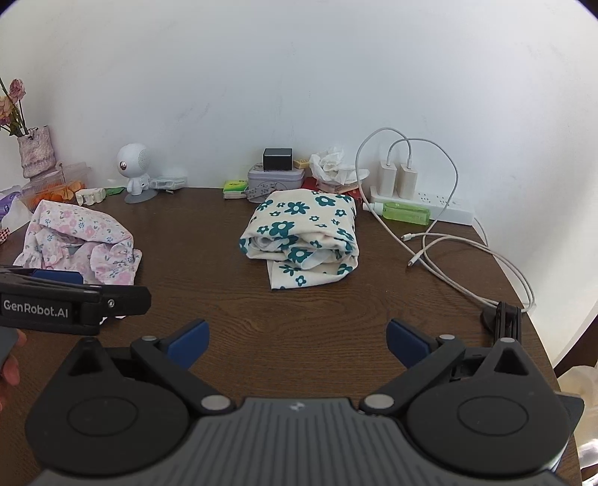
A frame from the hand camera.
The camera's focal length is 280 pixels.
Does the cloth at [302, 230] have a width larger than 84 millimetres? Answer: yes
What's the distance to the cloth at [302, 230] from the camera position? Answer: 13.5 inches
